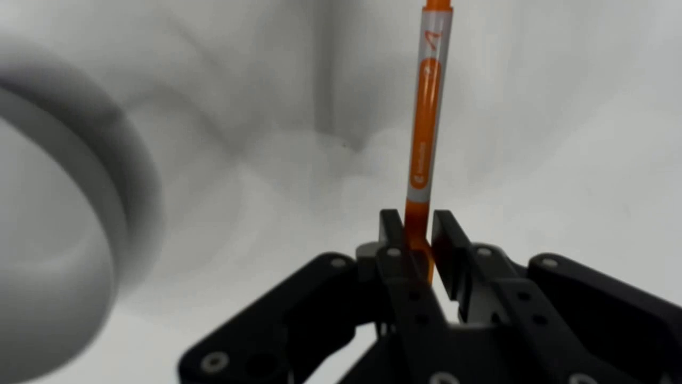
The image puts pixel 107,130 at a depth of 228 mm.
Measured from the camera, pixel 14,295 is 236 mm away.
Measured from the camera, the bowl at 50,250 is 240 mm away.
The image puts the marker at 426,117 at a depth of 143 mm.
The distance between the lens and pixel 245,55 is 218 mm.
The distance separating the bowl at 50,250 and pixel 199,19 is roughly 167 mm.
